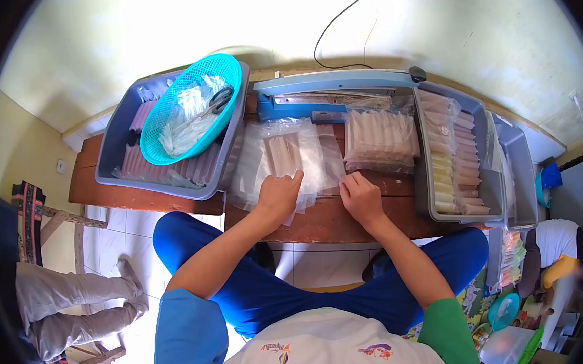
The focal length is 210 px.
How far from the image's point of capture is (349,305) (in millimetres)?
442

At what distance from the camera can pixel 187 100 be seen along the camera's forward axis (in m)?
0.470

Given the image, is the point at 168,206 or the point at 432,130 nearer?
the point at 432,130

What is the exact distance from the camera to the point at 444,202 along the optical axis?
43.9 centimetres

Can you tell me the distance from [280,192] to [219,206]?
8.58 inches

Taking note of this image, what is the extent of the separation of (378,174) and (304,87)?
0.963ft

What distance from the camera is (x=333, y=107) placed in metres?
0.504

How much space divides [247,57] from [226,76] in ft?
0.368

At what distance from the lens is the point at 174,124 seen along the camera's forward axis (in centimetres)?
49.3

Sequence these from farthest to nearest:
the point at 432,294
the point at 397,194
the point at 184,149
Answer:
the point at 397,194 > the point at 184,149 > the point at 432,294

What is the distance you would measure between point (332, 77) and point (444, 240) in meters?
0.519

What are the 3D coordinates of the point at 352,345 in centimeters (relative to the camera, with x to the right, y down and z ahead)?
(8.8, 23.8, 22.2)

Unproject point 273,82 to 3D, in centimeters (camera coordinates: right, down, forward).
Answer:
(-4.4, -24.2, 46.4)

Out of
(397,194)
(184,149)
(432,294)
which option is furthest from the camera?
(397,194)

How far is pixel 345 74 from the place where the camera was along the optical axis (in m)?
0.419

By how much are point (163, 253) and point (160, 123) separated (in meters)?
0.338

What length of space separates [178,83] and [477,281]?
1510mm

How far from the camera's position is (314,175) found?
20.40 inches

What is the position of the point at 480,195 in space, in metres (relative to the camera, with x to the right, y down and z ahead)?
(0.585, 0.033, 0.444)

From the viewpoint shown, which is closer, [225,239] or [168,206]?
[225,239]

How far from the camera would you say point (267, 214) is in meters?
0.369

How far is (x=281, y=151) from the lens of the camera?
523 mm

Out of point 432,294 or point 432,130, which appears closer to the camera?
point 432,294
